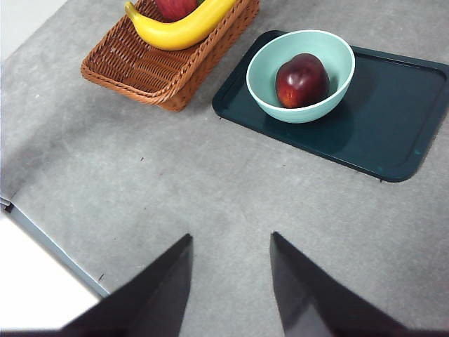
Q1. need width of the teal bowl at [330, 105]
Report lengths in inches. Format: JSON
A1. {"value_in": 4.8}

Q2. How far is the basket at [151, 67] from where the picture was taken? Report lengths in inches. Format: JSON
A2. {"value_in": 20.5}

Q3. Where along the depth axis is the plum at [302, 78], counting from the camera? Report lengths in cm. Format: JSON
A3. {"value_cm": 35.0}

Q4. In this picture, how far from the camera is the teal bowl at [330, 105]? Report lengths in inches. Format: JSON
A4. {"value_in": 13.3}

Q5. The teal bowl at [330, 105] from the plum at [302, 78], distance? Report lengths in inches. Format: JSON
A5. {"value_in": 1.7}

